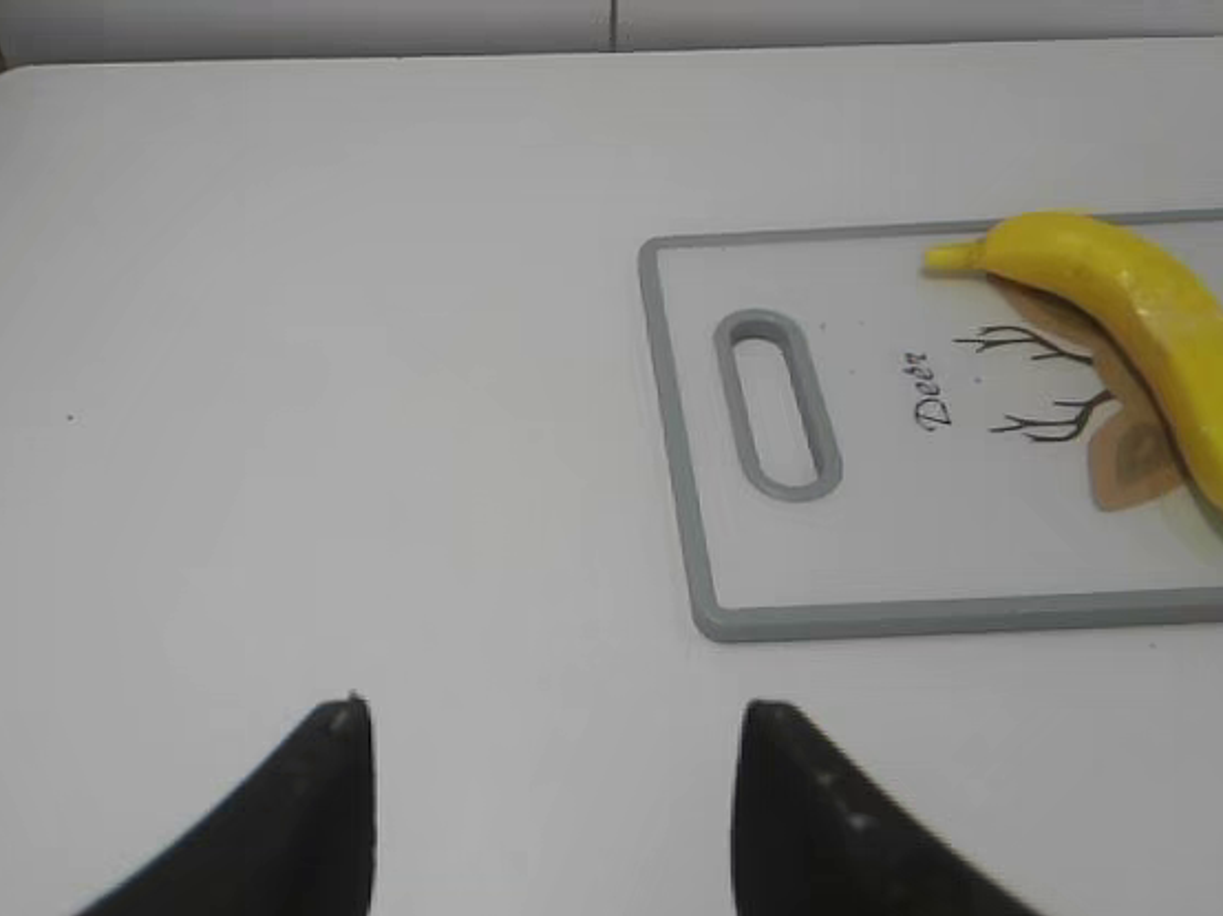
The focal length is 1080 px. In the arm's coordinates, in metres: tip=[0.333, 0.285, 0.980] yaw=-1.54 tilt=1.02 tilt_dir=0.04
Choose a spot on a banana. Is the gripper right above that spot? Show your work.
Banana: pixel (1173, 329)
Where the gripper would land: below the picture
Offset right in the picture ≈ 0.248 m
Offset up in the picture ≈ 0.277 m
Picture right, in the arm's axes = (cos(yaw), sin(yaw)) = (cos(-1.54), sin(-1.54)) = (0.031, -1.000)
Picture up, in the arm's axes = (-sin(yaw), cos(yaw)) = (1.000, 0.031)
Move = offset right × picture right + offset up × picture up = 0.248 × (0.031, -1.000) + 0.277 × (1.000, 0.031) = (0.285, -0.239) m
Goal = tip + move = (0.333, 0.285) + (0.285, -0.239) = (0.618, 0.046) m
Length of the move = √(0.285² + (-0.239)²) = 0.372 m
Lined up (within 0.02 m)? 0.372 ≥ 0.02, so no
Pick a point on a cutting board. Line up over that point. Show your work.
Cutting board: pixel (908, 451)
Where the gripper would land: below the picture
Offset right in the picture ≈ 0.145 m
Offset up in the picture ≈ 0.241 m
Picture right, in the arm's axes = (cos(yaw), sin(yaw)) = (cos(-1.54), sin(-1.54)) = (0.031, -1.000)
Picture up, in the arm's axes = (-sin(yaw), cos(yaw)) = (1.000, 0.031)
Move = offset right × picture right + offset up × picture up = 0.145 × (0.031, -1.000) + 0.241 × (1.000, 0.031) = (0.245, -0.138) m
Goal = tip + move = (0.333, 0.285) + (0.245, -0.138) = (0.578, 0.147) m
Length of the move = √(0.245² + (-0.138)²) = 0.281 m
Lined up before the move (within 0.02 m)? 0.281 ≥ 0.02, so no
